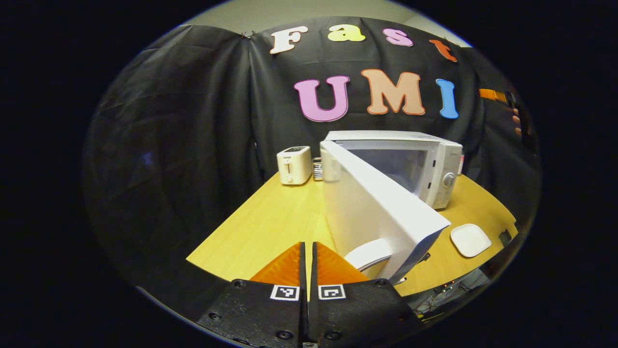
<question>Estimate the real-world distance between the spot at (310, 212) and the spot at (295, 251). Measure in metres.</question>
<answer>~0.38 meters.</answer>
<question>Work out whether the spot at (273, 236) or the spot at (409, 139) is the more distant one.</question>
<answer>The spot at (273, 236).</answer>
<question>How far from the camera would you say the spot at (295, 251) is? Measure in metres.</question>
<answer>~0.12 meters.</answer>
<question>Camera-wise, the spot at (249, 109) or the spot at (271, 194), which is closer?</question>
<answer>The spot at (271, 194).</answer>
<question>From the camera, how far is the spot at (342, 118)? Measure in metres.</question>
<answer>~0.76 meters.</answer>
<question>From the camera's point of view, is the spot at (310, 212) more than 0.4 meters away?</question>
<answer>Yep.</answer>
